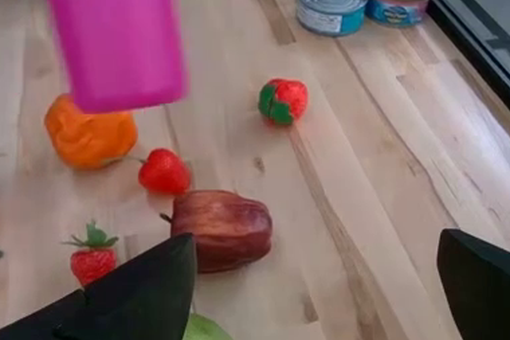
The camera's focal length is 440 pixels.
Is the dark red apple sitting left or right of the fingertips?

left

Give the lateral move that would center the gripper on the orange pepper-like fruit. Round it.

0.17 m left

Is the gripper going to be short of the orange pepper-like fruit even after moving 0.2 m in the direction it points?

yes

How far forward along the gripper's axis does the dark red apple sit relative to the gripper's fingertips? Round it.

0.18 m

